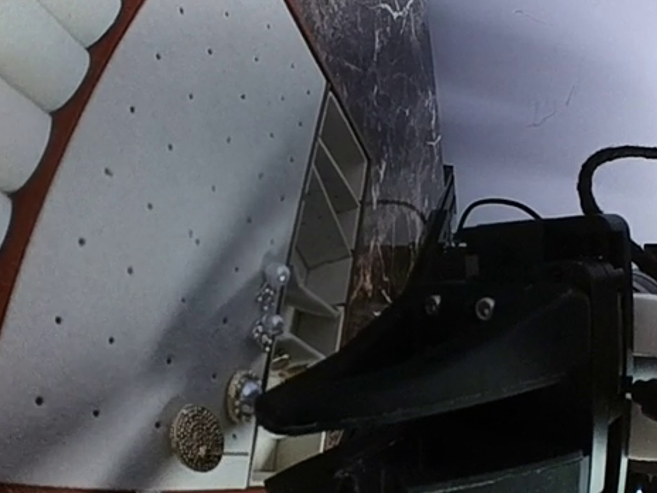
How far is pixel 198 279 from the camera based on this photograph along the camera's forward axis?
11.3 cm

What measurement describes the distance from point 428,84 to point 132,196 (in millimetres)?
459

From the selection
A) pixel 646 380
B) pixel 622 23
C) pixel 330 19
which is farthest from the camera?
pixel 622 23

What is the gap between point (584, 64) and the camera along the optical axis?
0.522 meters

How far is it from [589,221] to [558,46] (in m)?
0.512

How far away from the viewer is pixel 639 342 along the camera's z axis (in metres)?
0.125

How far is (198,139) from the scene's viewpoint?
11.2cm

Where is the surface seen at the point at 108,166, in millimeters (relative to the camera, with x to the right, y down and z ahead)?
(-42, -15, 86)

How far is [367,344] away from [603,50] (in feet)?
1.859

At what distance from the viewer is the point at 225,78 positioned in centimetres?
12.0

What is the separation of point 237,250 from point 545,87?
0.560m

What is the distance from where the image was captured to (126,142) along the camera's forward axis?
0.090 metres

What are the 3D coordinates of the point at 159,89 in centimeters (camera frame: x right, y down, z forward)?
(-3.7, -3.3, 9.7)

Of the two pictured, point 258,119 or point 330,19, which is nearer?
point 258,119

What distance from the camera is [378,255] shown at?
1.071ft

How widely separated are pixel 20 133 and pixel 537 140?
0.634 meters

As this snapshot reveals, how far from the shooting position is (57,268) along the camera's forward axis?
75 millimetres

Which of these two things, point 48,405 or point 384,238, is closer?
point 48,405

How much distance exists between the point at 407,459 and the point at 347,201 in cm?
12.6

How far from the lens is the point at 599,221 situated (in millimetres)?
122

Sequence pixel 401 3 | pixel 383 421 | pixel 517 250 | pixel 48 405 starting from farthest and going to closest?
pixel 401 3
pixel 517 250
pixel 383 421
pixel 48 405

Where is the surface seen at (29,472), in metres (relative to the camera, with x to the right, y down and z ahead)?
(-0.051, 0.038, 0.065)

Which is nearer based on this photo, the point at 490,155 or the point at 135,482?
the point at 135,482
